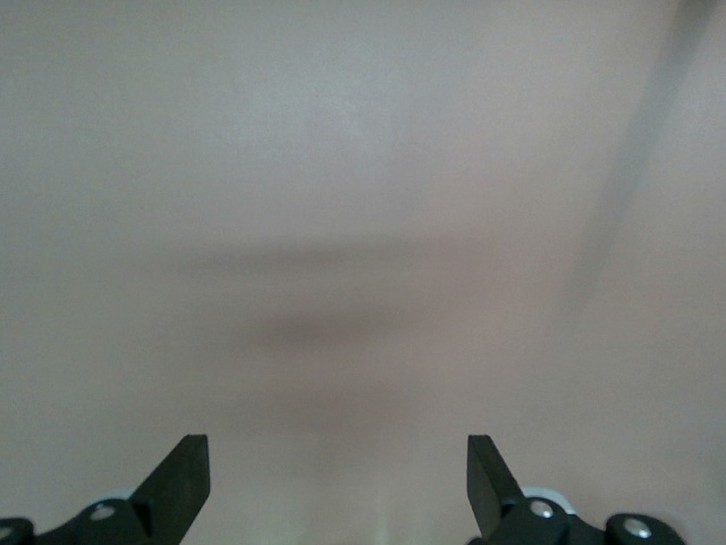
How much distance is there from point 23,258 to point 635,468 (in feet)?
3.183

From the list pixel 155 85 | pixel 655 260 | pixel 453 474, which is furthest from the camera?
pixel 453 474

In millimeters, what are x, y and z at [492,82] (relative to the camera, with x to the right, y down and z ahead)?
(158, -244, 548)

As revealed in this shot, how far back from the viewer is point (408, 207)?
22.86 inches

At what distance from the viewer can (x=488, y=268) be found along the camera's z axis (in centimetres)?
61.3

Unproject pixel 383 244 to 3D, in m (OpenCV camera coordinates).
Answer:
(0.023, -0.044, 0.592)

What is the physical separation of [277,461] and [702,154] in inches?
29.46

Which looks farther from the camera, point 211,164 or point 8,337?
point 8,337

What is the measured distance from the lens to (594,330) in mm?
653

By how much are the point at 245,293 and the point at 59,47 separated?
354 millimetres

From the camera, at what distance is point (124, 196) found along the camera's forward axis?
547 millimetres

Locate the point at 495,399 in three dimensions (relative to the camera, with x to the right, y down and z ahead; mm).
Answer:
(196, 186, 670)

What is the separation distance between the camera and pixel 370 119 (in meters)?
0.547

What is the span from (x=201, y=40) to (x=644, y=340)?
2.419 ft

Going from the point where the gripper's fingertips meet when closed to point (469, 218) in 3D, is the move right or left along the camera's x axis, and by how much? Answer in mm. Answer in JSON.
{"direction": "right", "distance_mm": 148}

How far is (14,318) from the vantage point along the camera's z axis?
1.888 feet

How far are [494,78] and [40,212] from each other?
0.591m

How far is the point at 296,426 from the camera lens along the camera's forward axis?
65.4cm

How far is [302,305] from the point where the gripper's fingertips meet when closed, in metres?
0.448

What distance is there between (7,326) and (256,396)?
340 mm

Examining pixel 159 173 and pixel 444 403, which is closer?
pixel 159 173

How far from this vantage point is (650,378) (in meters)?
0.685

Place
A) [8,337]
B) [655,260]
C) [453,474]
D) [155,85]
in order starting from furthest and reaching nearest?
[453,474]
[655,260]
[8,337]
[155,85]

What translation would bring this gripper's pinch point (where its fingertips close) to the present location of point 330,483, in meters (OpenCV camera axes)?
(-0.046, 0.260, 0.522)

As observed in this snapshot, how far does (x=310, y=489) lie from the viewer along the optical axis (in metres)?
0.687

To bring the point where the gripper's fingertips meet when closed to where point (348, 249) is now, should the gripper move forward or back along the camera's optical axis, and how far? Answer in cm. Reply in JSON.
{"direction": "forward", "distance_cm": 42.5}

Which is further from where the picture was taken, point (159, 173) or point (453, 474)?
point (453, 474)
